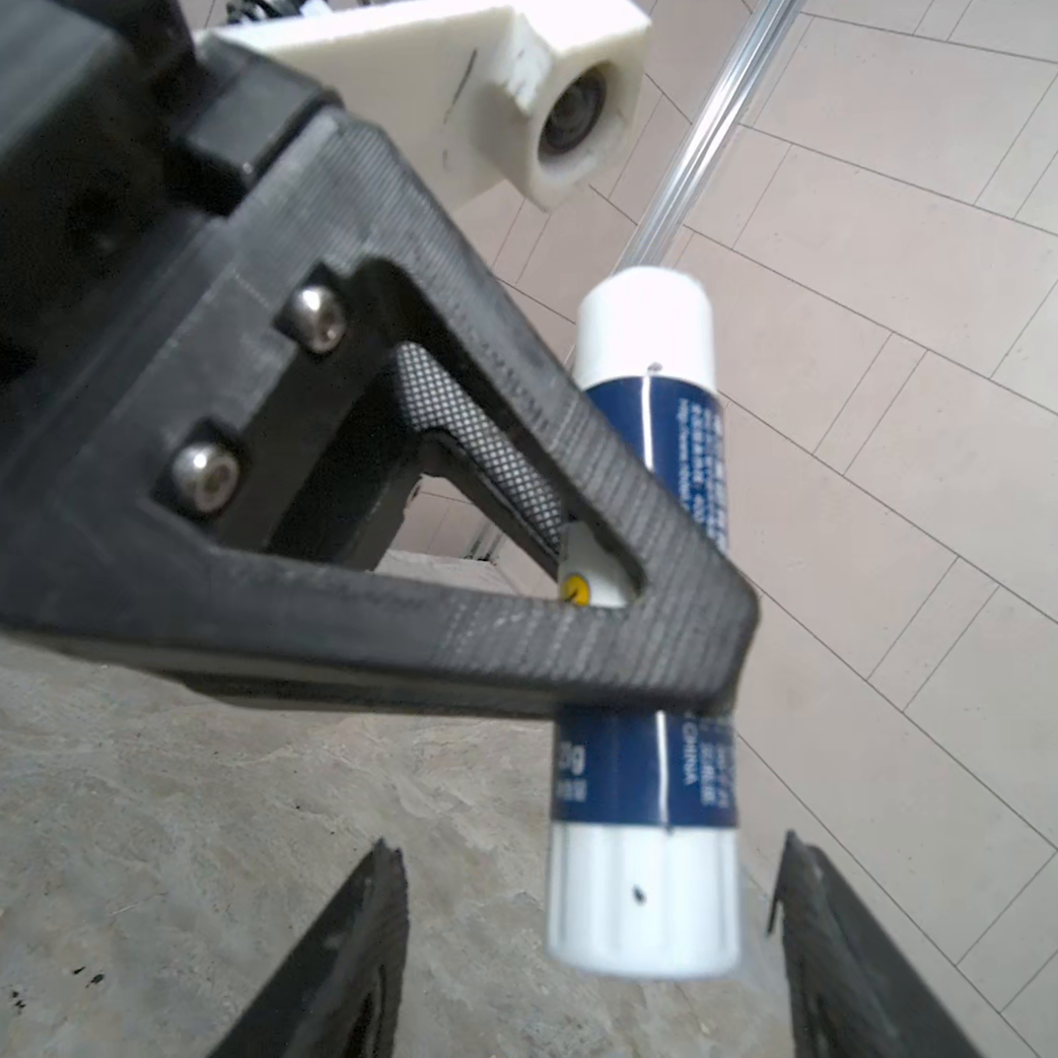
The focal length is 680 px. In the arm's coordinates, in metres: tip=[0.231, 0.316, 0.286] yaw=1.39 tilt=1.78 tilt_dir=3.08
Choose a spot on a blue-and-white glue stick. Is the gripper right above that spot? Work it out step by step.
Blue-and-white glue stick: pixel (647, 791)
Going straight down, the gripper lands at: (581, 888)
Gap right in the picture: about -0.003 m
Gap up in the picture: about -0.008 m, after correcting for the viewing angle (in raw pixels, the point is above the landing spot)
Picture right, in the arm's axes = (cos(yaw), sin(yaw)) = (cos(1.39), sin(1.39)) = (0.180, 0.984)
Picture up, in the arm's axes = (-sin(yaw), cos(yaw)) = (-0.984, 0.180)
Move = gap right * picture right + gap up * picture up = -0.003 * (0.180, 0.984) + (-0.008) * (-0.984, 0.180) = (0.007, -0.004) m
Target = tip + move = (0.231, 0.316) + (0.007, -0.004) = (0.238, 0.312) m
Length of the move = sqrt(0.007^2 + (-0.004)^2) = 0.008 m
Lined up (within 0.02 m)? 0.008 < 0.02, so yes
